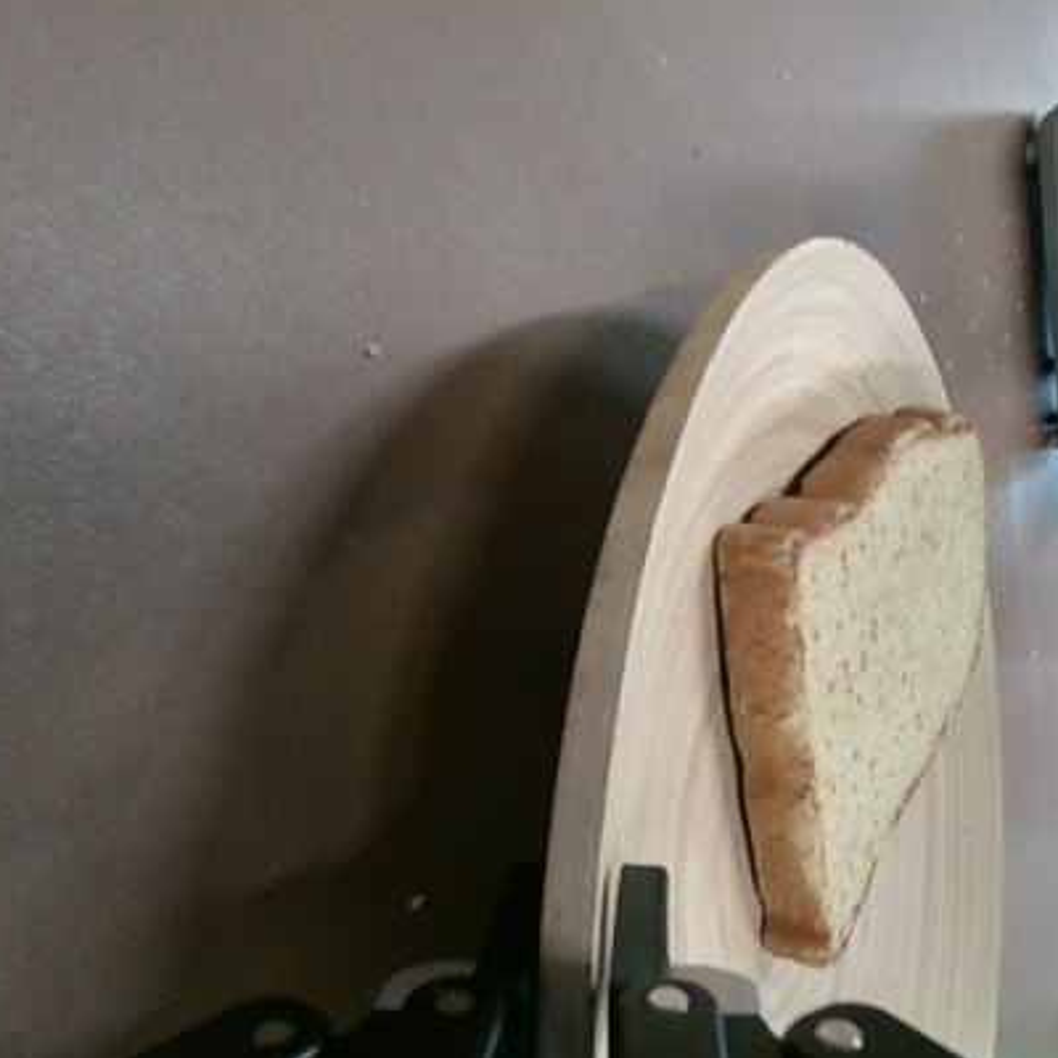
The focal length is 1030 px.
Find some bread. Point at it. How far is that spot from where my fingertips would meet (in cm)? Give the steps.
Where the fingertips would meet: at (589, 965), depth ≈ 16.4 cm
Bread: at (858, 659), depth ≈ 24.1 cm
Ahead = object depth - fingertip depth = 24.1 - 16.4 = 7.7 cm
Right of the fingertips ≈ 5.8 cm
Down from the fingertips ≈ -4.3 cm
Total distance = √(ahead² + right² + down²) = √(7.7² + 5.8² + (-4.3)²) = 10.6 cm
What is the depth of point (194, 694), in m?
0.146
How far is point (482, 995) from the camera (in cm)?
12.0
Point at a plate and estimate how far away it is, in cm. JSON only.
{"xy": [673, 620], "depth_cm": 19.6}
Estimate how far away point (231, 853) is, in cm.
15.0
